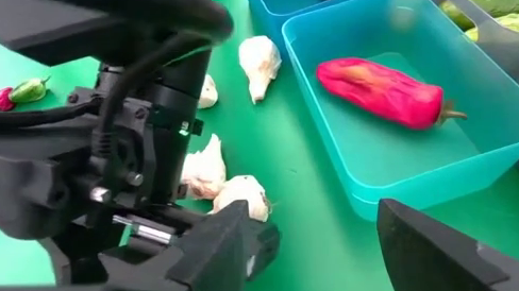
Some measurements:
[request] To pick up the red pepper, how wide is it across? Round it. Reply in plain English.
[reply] The real-world width of the red pepper is close to 4 cm.
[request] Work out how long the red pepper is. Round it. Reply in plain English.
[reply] Tip to tip, the red pepper measures about 12 cm.
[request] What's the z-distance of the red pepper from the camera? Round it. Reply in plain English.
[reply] The depth of the red pepper is 28 cm.
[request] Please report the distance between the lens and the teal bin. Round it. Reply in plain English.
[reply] The depth of the teal bin is 27 cm.
